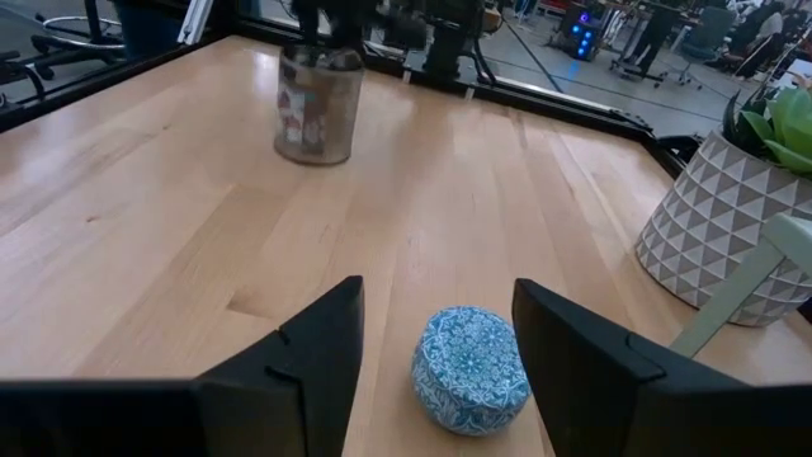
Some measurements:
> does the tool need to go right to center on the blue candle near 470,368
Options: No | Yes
Yes
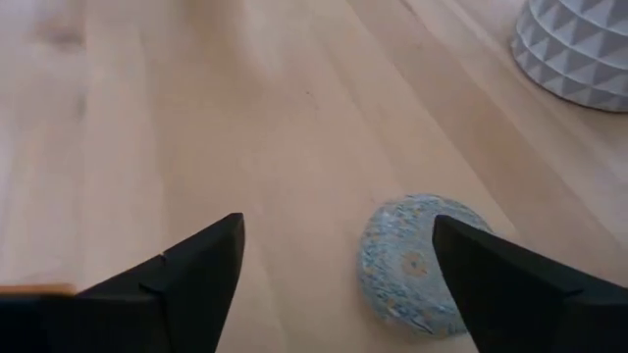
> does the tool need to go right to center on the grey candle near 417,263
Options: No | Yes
Yes
